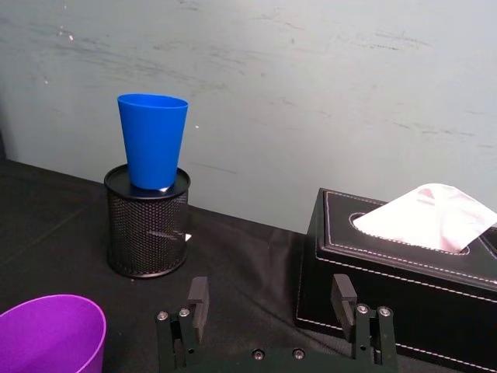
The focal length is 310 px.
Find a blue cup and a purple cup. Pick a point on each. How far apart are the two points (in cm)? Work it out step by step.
Blue cup: pixel (153, 140), depth ≈ 26.9 cm
Purple cup: pixel (50, 335), depth ≈ 19.5 cm
Offset across the image ≈ 14.3 cm
Depth offset = 26.9 − 19.5 = 7.4 cm
Straight-line distance = √(offset across the image² + depth offset²) = √(14.3² + 7.4²) = 16.1 cm
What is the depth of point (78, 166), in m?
0.839
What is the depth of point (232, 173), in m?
0.727
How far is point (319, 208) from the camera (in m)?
0.333
